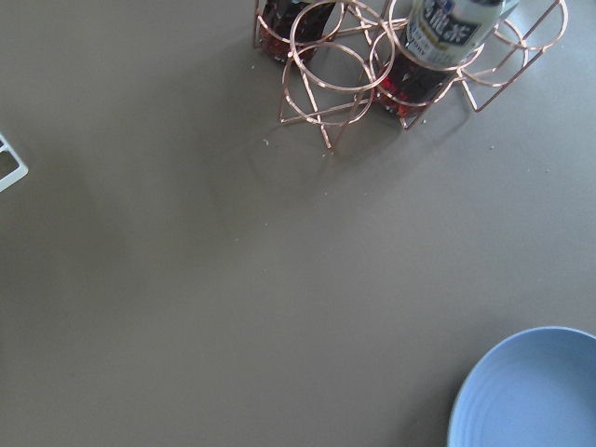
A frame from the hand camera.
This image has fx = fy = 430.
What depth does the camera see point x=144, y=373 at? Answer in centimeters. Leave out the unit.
37.4
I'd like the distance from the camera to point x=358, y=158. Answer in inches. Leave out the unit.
17.8
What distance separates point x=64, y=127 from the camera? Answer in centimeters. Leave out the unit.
41.7
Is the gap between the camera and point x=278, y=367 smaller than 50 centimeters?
Yes.
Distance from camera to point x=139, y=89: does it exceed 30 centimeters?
Yes.
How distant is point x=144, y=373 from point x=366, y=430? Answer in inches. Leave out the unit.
8.0
